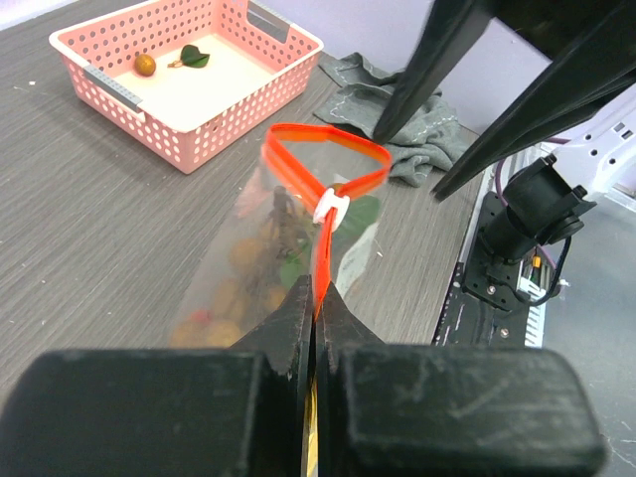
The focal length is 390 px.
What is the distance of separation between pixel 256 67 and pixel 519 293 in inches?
20.62

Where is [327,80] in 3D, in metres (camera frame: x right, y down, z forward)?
(0.017, -0.275, 0.670)

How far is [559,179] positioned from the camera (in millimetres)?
422

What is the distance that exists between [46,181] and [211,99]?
244 mm

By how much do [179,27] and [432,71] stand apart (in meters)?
0.58

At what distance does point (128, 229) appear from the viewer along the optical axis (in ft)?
1.38

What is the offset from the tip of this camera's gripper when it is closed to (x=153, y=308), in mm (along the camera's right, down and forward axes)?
(-160, 50, 232)

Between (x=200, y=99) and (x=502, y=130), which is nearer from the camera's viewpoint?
(x=502, y=130)

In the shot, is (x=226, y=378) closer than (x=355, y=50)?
Yes

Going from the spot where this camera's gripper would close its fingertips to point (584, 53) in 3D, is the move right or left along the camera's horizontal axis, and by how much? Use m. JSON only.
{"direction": "right", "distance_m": 0.080}

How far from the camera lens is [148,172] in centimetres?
46.9

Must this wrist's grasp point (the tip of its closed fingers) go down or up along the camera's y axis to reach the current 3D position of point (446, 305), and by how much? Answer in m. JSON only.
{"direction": "down", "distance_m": 0.063}

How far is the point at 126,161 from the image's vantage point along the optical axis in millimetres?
470

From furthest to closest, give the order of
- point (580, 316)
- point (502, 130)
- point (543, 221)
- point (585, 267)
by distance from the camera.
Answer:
point (585, 267), point (580, 316), point (543, 221), point (502, 130)

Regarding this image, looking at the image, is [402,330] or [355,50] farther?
[355,50]

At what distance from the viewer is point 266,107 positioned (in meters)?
0.55

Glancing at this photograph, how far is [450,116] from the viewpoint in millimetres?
637

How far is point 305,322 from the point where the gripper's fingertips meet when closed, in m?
0.05

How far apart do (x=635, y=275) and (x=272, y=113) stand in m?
0.61

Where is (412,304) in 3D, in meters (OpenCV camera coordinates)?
(0.113, 0.076, 0.463)

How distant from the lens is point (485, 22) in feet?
0.48

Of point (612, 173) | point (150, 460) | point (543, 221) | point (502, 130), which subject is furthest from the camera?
point (543, 221)

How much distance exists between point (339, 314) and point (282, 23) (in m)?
0.60

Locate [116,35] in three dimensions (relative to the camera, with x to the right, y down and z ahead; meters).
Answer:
(-0.263, -0.268, 0.503)

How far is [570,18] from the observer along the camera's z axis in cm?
14.4

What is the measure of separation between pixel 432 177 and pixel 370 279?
0.23 metres

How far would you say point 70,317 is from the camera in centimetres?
35.7
